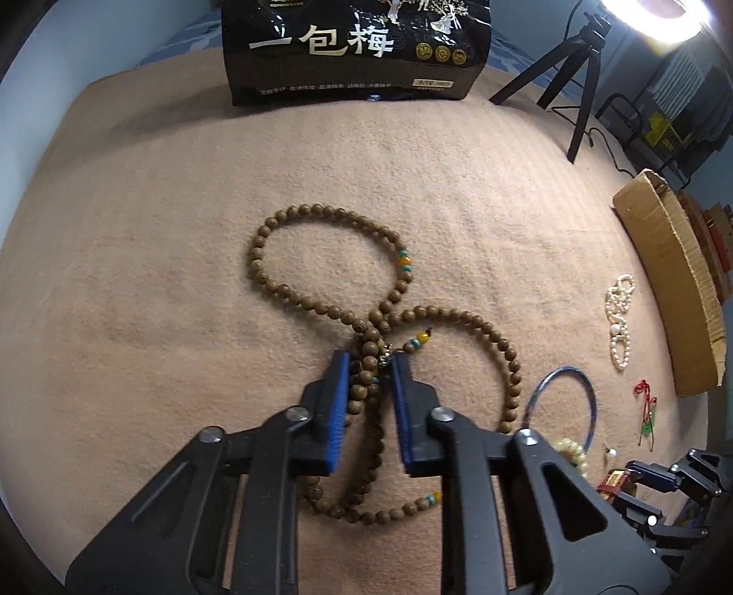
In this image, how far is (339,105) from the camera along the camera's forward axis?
19.7cm

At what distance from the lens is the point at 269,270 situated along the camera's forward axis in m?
0.133

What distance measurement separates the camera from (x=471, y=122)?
22.3 cm

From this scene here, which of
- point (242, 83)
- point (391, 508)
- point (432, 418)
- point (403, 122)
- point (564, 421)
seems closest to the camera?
point (432, 418)

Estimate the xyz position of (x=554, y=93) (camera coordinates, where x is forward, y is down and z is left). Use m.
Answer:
(0.268, -0.284, -0.273)

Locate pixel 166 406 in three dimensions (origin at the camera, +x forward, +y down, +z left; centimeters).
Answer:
(9.8, 5.5, 9.3)

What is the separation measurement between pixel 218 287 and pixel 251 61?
163mm

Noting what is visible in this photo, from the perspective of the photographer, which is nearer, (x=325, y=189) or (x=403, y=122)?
(x=325, y=189)

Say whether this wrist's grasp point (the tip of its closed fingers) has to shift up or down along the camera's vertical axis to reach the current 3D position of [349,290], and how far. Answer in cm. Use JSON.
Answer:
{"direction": "up", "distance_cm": 3.4}

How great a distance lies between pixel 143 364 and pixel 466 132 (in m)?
0.287

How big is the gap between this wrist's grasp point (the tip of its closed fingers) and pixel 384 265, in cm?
5.0

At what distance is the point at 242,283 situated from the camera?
0.421ft

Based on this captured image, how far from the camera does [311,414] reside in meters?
0.079

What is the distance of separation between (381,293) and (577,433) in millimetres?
154

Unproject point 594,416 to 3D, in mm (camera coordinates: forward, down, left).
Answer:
(127, 86, -151)

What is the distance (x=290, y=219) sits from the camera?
5.78 inches

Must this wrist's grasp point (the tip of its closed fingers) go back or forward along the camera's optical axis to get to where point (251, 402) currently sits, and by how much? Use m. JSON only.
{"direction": "back", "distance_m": 0.022}

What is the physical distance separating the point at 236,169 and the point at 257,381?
129mm

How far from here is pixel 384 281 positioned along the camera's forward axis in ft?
0.464

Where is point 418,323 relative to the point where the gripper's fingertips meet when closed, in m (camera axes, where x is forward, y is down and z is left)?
(0.005, -0.017, -0.025)

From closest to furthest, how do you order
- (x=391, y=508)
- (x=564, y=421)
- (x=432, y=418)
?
1. (x=432, y=418)
2. (x=391, y=508)
3. (x=564, y=421)

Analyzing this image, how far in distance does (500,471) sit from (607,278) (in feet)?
0.696

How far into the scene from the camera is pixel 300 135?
0.175 meters

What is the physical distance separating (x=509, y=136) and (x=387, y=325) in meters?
0.238

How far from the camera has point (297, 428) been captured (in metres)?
0.072

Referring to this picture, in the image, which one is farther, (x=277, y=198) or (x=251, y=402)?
(x=277, y=198)

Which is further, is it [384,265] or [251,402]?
[384,265]
